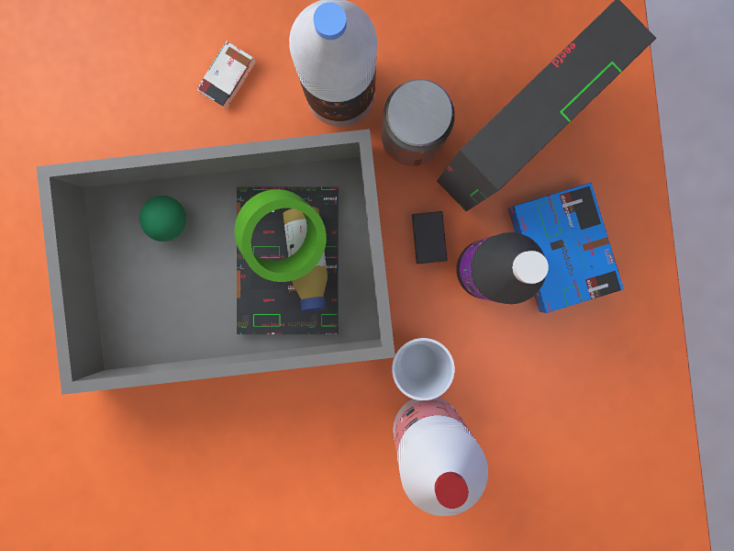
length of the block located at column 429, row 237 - 6.2 centimetres
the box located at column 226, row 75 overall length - 7.1 centimetres
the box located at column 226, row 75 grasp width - 4.3 centimetres
